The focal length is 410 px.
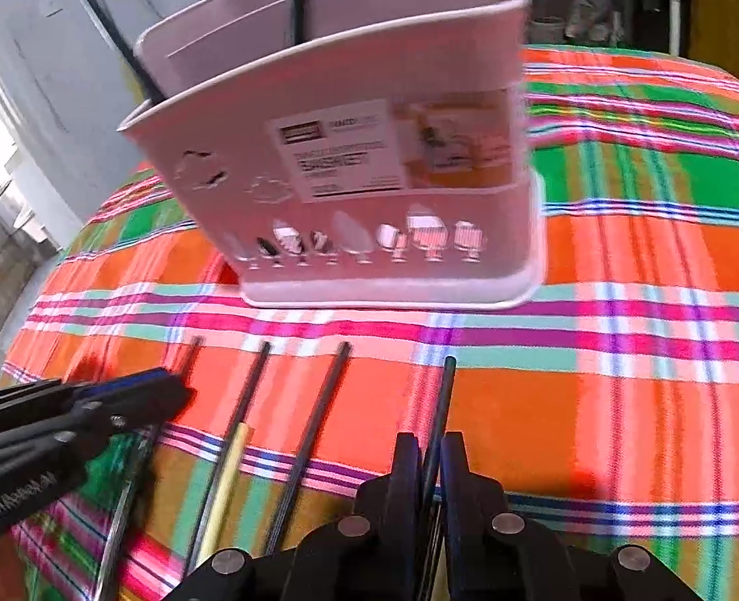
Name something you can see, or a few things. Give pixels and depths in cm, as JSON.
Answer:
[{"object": "bright plaid tablecloth", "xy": [723, 417], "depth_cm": 8.9}, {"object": "pink plastic basket", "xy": [361, 165], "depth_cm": 12.0}]

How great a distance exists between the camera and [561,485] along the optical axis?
0.331 ft

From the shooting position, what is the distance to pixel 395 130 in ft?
0.347

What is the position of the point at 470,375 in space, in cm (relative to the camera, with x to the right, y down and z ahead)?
(3.5, 2.6, 13.5)

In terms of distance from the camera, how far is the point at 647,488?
0.089m

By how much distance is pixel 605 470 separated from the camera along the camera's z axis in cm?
9.8

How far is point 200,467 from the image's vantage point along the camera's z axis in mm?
148

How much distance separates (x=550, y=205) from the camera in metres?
0.175

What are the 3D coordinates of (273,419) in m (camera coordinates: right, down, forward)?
(-0.038, 0.045, 0.150)

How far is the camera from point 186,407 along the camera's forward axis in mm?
170

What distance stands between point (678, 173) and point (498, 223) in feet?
0.415

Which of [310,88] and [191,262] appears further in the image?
[191,262]

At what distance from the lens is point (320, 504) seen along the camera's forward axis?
123 mm

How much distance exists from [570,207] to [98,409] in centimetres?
22.4

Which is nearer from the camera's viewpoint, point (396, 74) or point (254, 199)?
point (396, 74)

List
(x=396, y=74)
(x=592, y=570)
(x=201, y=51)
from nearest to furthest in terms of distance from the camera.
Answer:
(x=592, y=570)
(x=396, y=74)
(x=201, y=51)

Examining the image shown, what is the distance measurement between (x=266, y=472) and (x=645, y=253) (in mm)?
175

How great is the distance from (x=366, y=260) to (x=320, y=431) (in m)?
0.067
